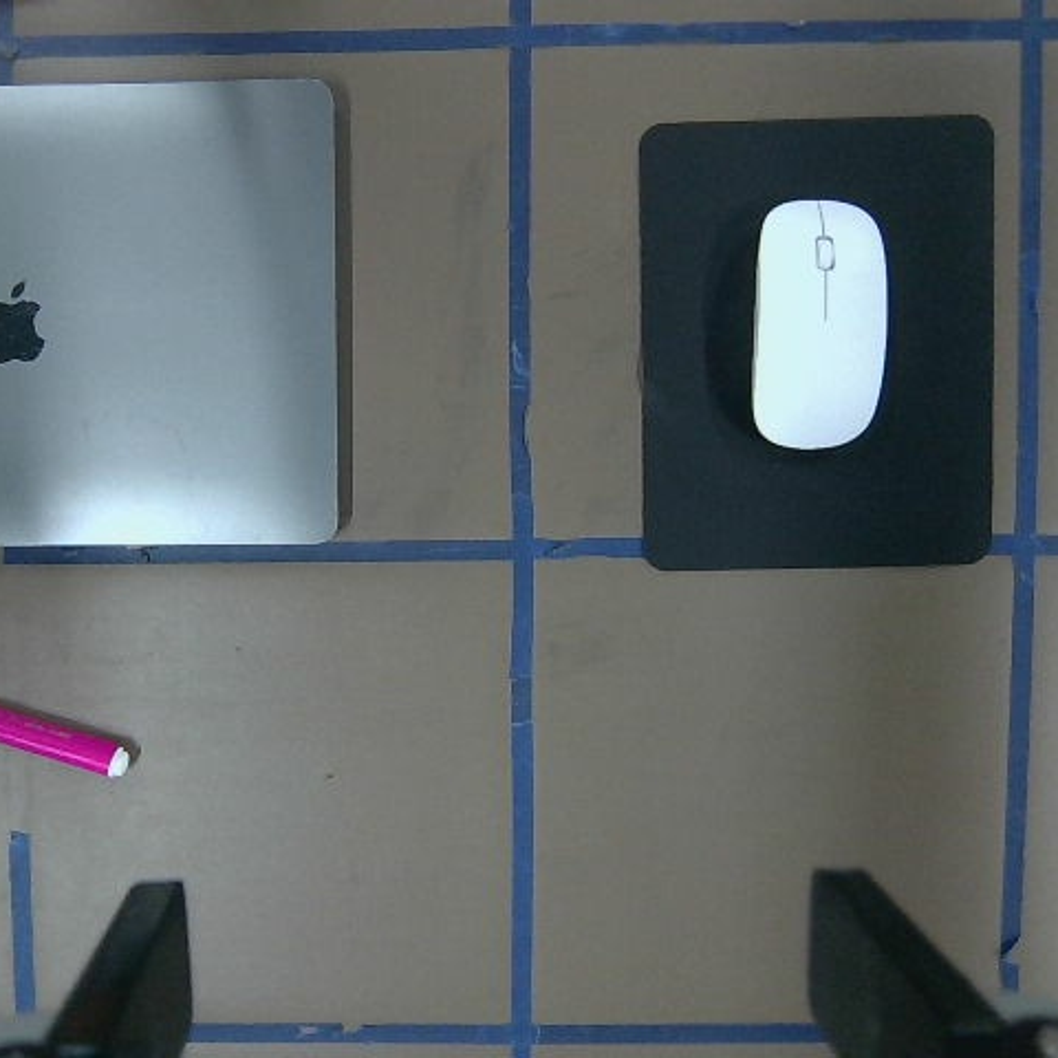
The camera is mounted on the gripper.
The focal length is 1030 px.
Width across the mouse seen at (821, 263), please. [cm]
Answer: Around 5.9 centimeters
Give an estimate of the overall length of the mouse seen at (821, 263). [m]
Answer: Around 0.111 meters
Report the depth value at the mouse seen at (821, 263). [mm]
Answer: Around 456 millimeters
